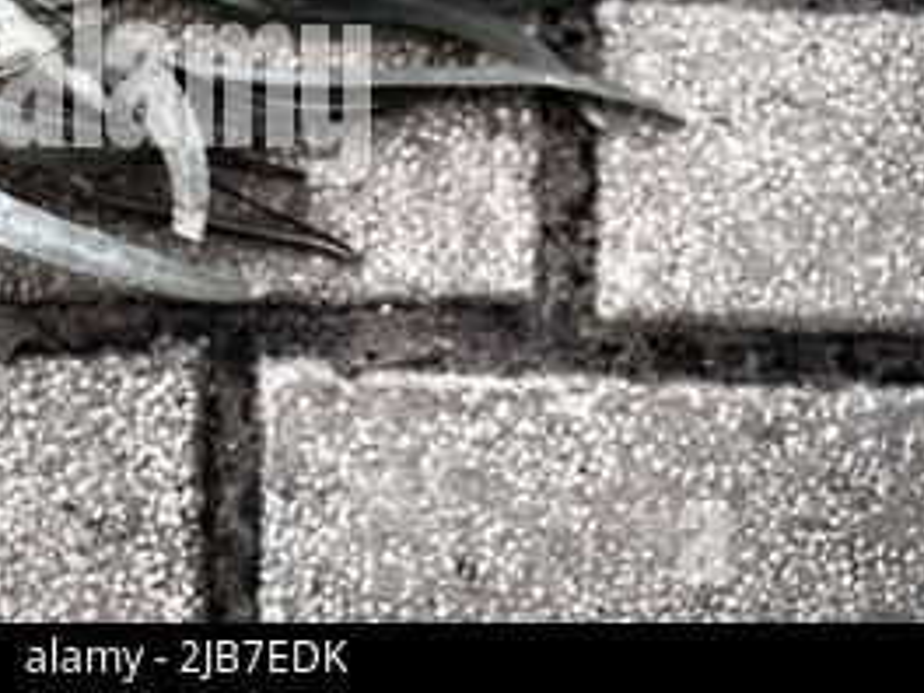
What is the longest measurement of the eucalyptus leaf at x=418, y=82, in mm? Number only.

115

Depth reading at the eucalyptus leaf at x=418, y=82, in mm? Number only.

692

